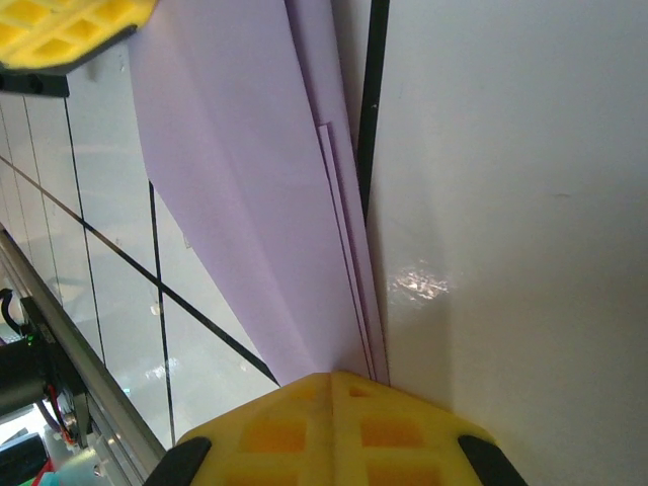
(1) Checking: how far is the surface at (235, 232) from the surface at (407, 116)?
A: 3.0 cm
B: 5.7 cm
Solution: B
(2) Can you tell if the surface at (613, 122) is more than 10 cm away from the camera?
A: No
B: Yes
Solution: A
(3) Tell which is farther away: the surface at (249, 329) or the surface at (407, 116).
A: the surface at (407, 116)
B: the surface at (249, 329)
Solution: B
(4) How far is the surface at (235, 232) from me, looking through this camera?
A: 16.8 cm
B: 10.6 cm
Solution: B
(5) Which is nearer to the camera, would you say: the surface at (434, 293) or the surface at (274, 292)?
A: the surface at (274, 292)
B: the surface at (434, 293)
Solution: B
